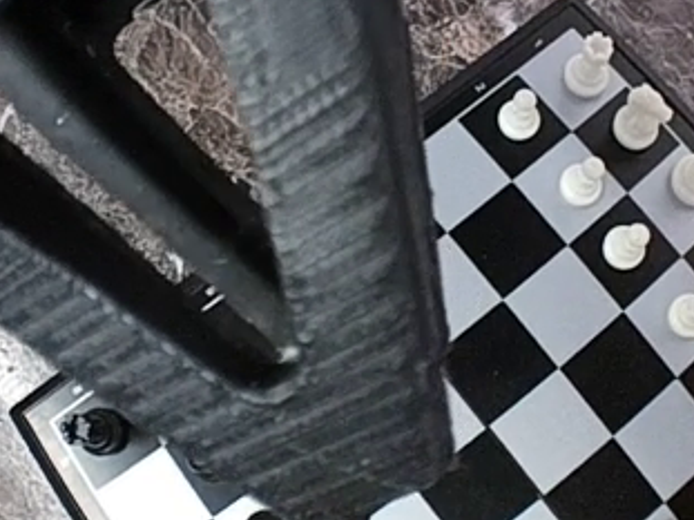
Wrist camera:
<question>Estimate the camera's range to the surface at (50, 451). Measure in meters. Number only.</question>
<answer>0.268</answer>
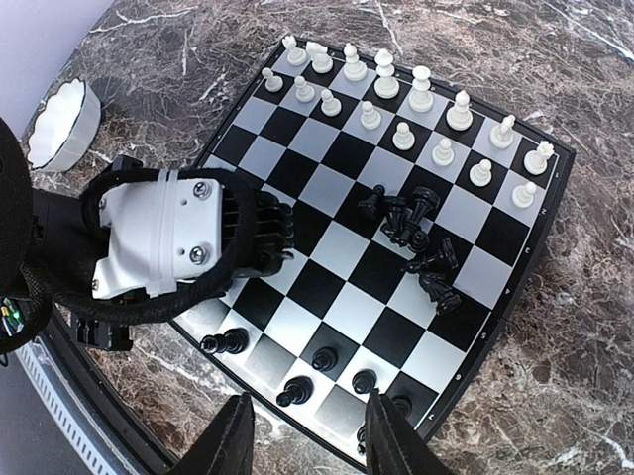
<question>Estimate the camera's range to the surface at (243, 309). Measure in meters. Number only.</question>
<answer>0.245</answer>
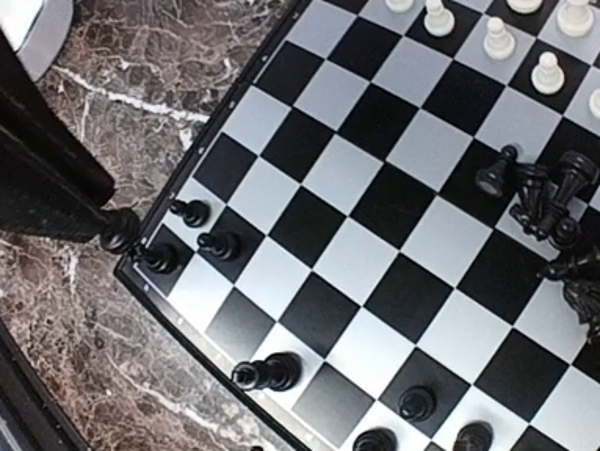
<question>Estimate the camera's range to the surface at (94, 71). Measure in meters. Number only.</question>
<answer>0.389</answer>
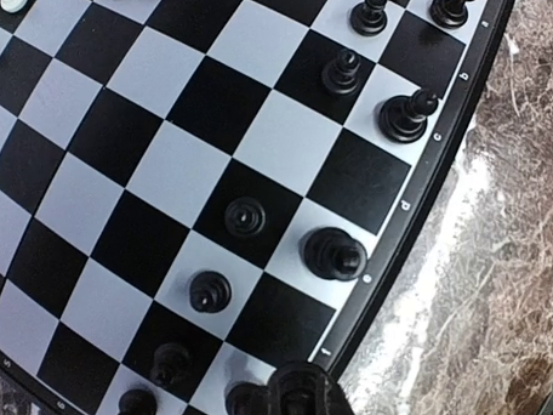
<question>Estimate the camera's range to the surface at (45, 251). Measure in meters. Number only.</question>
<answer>0.156</answer>
